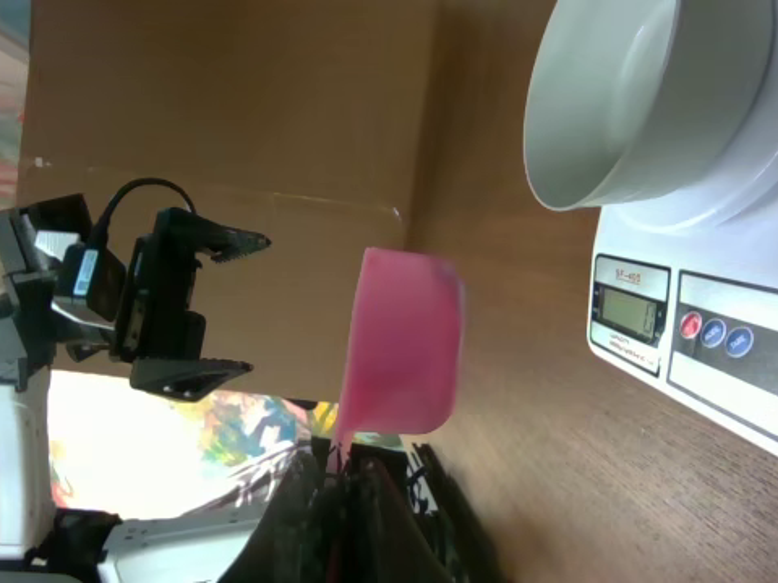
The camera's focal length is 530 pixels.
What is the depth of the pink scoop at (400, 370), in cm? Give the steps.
Actual size ≈ 3.8 cm
Edge pixels: (392, 433), (417, 255)
Size in the image = √((417 - 392)² + (433 - 255)²) = 180 px
Distance from the camera = focal length · actual size / size in the image = 530 · 3.8 / 180 = 11.2 cm
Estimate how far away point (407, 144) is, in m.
1.007
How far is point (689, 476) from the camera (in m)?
0.255
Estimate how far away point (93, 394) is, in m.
2.392
